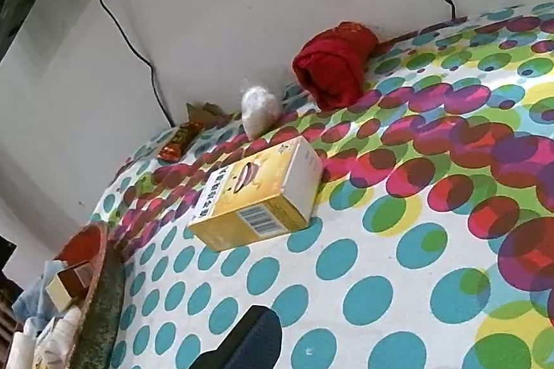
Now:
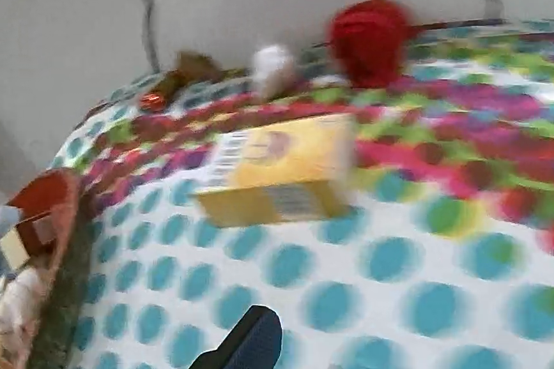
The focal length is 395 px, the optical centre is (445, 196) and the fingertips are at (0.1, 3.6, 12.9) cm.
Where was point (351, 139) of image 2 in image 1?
[309, 158]
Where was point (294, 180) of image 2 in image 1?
[258, 201]
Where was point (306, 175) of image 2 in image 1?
[266, 196]
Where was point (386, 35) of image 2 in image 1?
[339, 58]
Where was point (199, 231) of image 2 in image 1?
[200, 257]
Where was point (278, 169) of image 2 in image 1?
[246, 194]
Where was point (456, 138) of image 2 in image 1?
[407, 141]
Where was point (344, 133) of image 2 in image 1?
[297, 153]
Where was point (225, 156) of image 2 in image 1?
[212, 190]
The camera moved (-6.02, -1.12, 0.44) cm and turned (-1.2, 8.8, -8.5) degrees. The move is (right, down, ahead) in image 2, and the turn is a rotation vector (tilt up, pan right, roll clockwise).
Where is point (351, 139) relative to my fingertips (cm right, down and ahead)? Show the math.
Match in image 1: (309, 158)
Lens distortion: small
With the camera's turn undone = (309, 158) rotated by (1.2, -8.8, 8.5) degrees = (245, 121)
Disparity in x = 245 − 351 = -106 px
Pixels from centre = 245 − 445 = -200 px
Depth = (focal length × move right − pixels from centre × move ahead) ÷ disparity = (395 × (-6.02) − (-200) × 0.44) ÷ (-106) = (-2377.9 − (-88)) ÷ (-106) = -2289.9 ÷ (-106) = 21.6 cm
Right of the camera ≈ -5.3 cm
Down from the camera ≈ -3.2 cm
Offset = (right, down, depth) − fingertips = (-5.3, -3.2, 21.6) − (0.1, 3.6, 12.9) = (-5.4, -6.8, 8.7) cm
Would the fingertips close on that exact spot? no
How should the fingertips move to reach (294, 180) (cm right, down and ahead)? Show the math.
Match in image 1: (258, 201)
Lens distortion: too large to triangulate
Depth by eye ≈ 17.6 cm
Right of the camera ≈ -7.1 cm
Down from the camera ≈ -0.7 cm
Offset = (right, down, depth) − fingertips = (-7.1, -0.7, 17.6) − (0.1, 3.6, 12.9) = (-7.2, -4.3, 4.7) cm
Would the fingertips close on that exact spot? no
